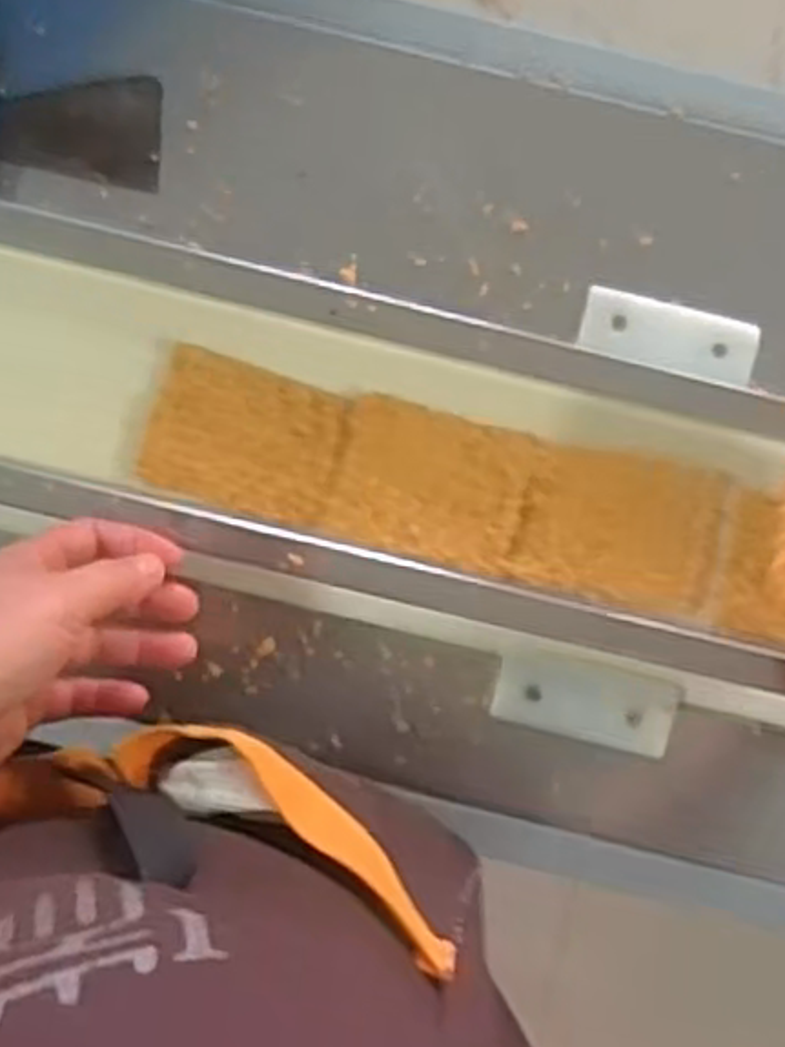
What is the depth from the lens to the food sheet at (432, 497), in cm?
56.9
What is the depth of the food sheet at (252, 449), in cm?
56.8
